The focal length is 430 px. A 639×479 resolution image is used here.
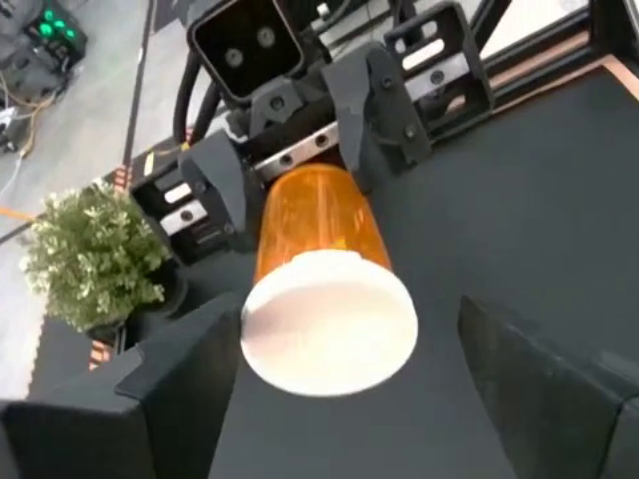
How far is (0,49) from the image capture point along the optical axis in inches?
155.26

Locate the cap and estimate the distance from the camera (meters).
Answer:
(330,327), 0.108 meters

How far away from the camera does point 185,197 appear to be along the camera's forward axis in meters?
0.223

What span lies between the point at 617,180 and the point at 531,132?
0.107m

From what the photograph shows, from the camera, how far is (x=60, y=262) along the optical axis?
457mm

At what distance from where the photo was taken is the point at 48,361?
83.36 inches

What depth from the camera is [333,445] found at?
426 mm

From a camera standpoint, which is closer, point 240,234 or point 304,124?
point 240,234

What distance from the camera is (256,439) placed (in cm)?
46.7

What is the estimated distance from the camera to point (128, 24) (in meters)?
4.151

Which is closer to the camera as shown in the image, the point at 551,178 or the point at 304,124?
the point at 304,124

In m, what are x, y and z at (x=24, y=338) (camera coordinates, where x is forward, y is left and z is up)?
(2.346, 1.648, -0.554)

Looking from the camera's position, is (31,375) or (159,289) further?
(31,375)

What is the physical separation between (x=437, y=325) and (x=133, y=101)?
3.346 m

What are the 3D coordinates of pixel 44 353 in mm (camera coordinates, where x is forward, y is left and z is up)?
(2161, 1414, -585)

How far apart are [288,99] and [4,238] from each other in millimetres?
3668

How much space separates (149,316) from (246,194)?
0.546 metres

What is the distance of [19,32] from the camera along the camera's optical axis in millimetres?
3945
